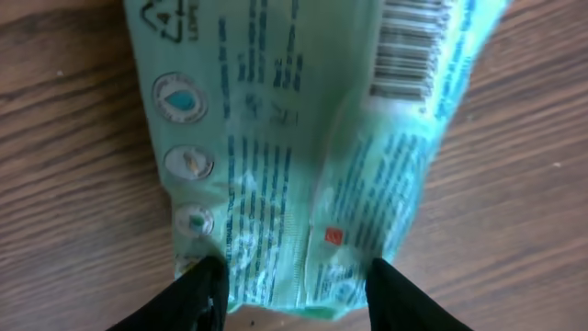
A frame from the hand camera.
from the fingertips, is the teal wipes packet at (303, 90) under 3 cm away Nope
